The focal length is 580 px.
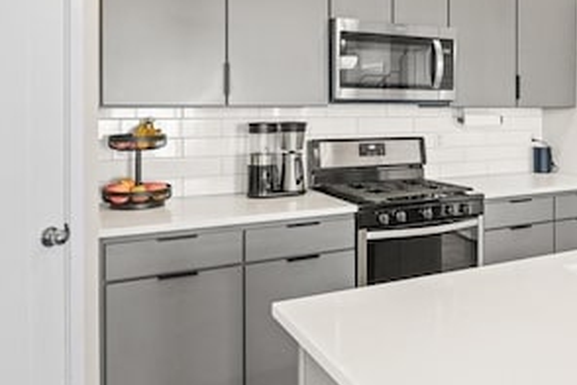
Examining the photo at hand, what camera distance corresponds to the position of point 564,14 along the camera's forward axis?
3.52m

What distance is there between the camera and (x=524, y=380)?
3.14ft

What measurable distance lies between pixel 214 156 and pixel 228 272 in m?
0.75

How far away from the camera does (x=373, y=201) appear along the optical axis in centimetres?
275

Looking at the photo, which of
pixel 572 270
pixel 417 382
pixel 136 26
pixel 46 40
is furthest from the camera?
pixel 136 26

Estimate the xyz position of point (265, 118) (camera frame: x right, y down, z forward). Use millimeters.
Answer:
(-109, -407, 3175)

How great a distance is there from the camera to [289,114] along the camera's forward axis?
10.6ft

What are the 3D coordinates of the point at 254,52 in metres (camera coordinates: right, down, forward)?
(-0.16, -0.68, 2.80)

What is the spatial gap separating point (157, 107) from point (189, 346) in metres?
1.06

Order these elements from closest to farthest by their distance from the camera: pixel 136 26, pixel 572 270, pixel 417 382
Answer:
pixel 417 382
pixel 572 270
pixel 136 26

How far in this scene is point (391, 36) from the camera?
3047mm

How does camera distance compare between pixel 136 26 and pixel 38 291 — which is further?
pixel 136 26

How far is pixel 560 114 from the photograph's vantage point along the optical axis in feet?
12.4

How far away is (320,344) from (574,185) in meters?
2.68

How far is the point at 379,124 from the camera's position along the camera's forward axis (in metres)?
3.43

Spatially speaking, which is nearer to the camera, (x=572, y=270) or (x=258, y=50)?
(x=572, y=270)

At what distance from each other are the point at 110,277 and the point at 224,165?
91cm

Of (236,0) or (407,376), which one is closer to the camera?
(407,376)

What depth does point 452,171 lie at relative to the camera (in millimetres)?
3640

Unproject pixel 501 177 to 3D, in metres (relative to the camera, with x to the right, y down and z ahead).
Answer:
(1.38, -0.09, 3.62)

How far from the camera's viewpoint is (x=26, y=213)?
196 centimetres

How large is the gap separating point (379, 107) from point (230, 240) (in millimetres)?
1369

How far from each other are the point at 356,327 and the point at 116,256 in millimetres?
1377
